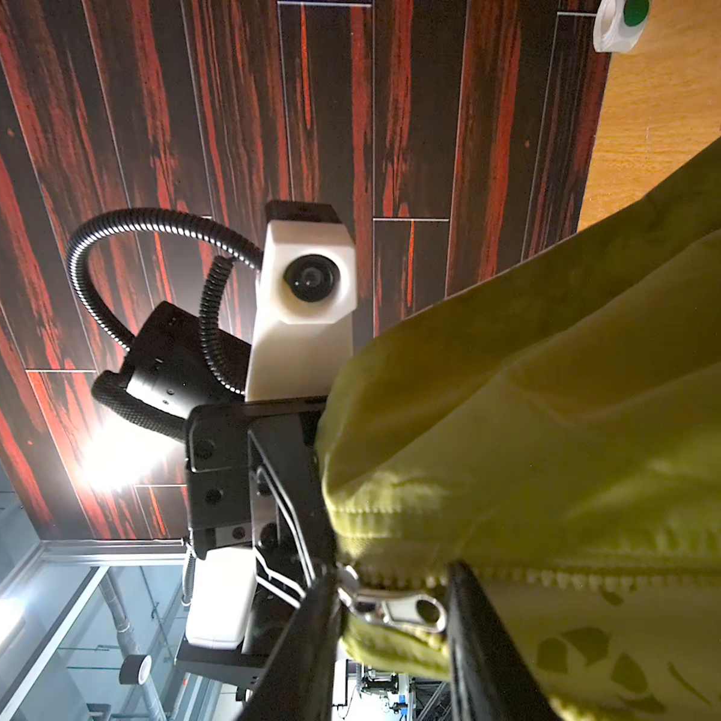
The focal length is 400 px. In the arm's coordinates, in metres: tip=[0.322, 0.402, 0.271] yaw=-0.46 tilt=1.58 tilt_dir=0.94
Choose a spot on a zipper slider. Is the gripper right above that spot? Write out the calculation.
Zipper slider: at (409, 611)
Going straight down, the gripper lands at: (505, 590)
Offset right in the picture ~ -0.006 m
Offset up in the picture ~ -0.001 m
Picture right, in the arm's axes = (cos(yaw), sin(yaw)) = (cos(-0.46), sin(-0.46)) = (0.896, -0.444)
Picture up, in the arm's axes = (-sin(yaw), cos(yaw)) = (0.444, 0.896)
Move = offset right * picture right + offset up * picture up = -0.006 * (0.896, -0.444) + (-0.001) * (0.444, 0.896) = (-0.006, 0.002) m
Target = tip + move = (0.322, 0.402) + (-0.006, 0.002) = (0.316, 0.404) m
Length of the move = sqrt((-0.006)**2 + 0.002**2) = 0.006 m
Lined up (within 0.02 m)? 0.006 < 0.02, so yes
